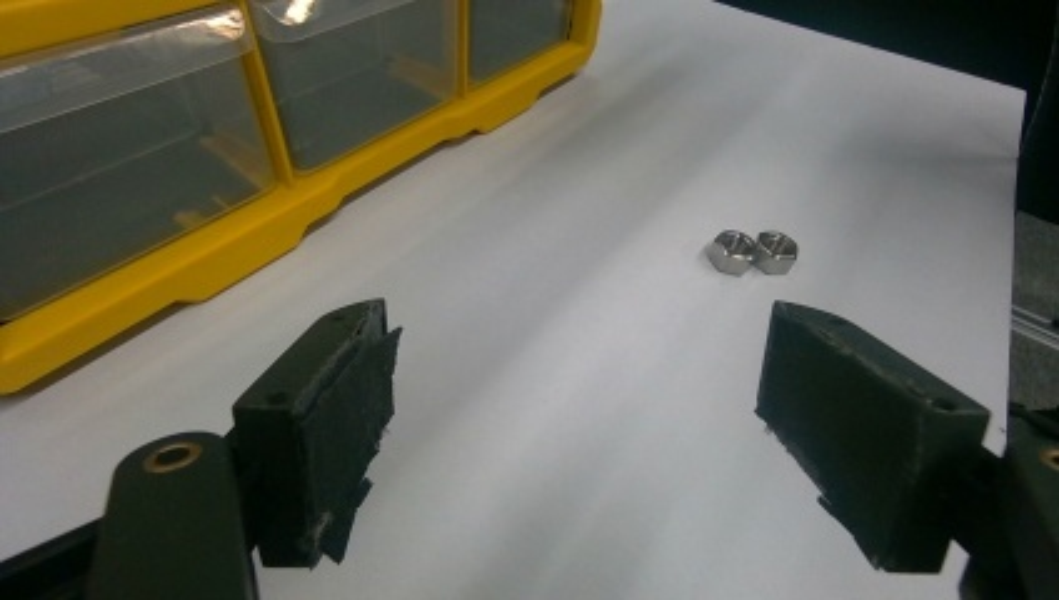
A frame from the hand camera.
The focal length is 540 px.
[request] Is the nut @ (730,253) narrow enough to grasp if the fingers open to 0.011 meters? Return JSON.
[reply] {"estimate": false}
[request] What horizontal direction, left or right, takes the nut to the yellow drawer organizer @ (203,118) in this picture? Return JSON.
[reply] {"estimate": "left"}
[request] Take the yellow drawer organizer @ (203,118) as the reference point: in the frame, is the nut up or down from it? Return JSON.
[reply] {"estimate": "down"}
